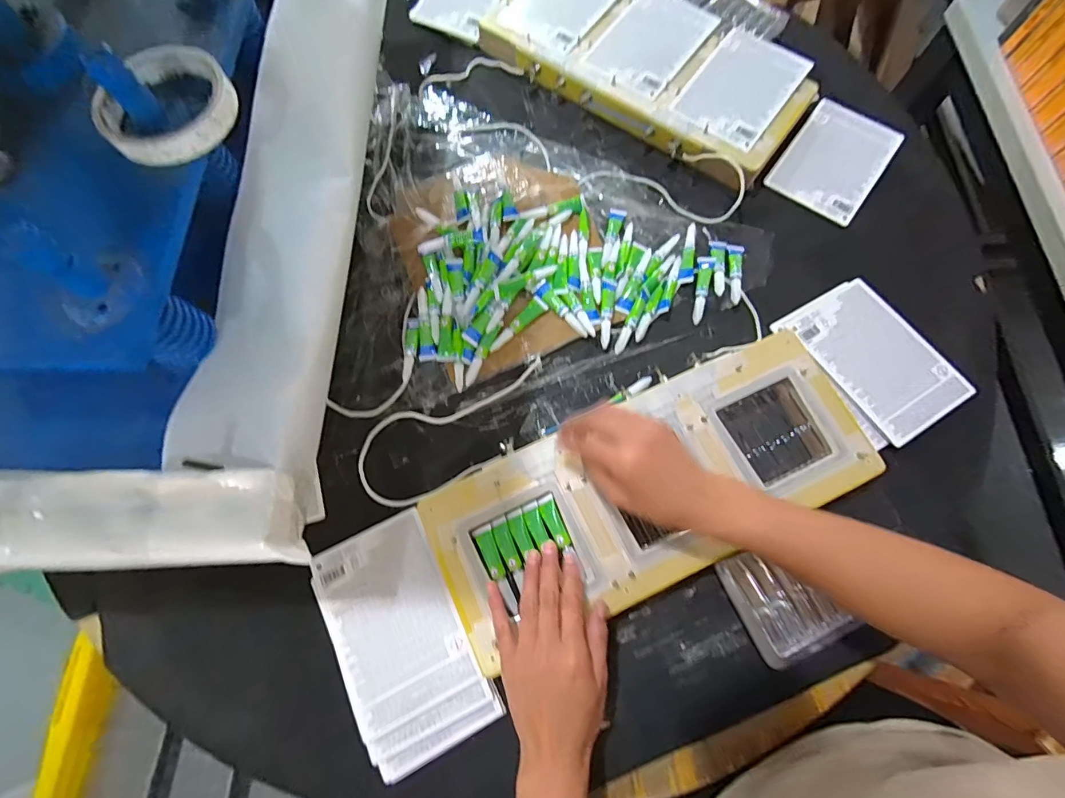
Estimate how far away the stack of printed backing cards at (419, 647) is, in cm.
43.1
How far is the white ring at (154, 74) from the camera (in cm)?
32.2
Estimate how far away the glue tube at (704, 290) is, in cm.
53.5
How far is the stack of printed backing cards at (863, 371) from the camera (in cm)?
51.2
